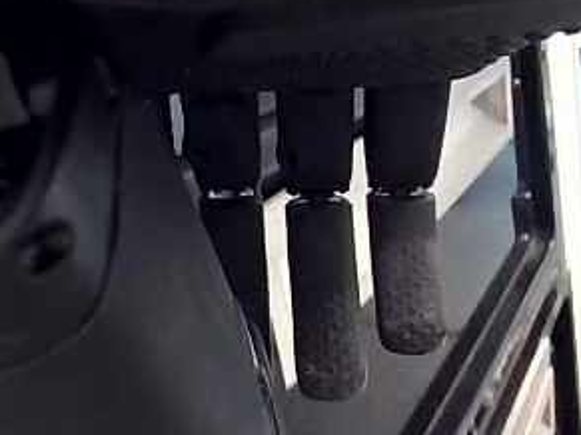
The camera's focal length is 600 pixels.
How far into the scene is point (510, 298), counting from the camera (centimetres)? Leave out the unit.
38.1

